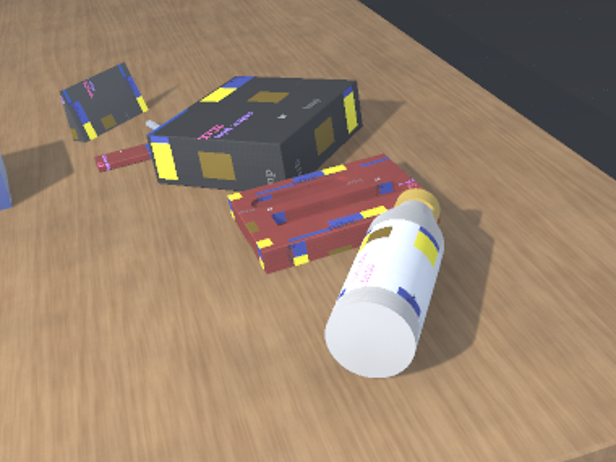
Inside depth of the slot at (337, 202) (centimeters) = 0.9
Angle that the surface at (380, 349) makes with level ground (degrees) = 90
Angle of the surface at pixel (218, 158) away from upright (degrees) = 0
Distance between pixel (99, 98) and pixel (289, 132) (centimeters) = 27.1
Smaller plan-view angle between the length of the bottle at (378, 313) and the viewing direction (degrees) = 20
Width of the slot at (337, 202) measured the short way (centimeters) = 1.9
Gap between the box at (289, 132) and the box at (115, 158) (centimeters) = 3.5
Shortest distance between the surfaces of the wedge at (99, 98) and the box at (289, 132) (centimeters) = 12.1
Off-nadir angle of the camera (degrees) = 62
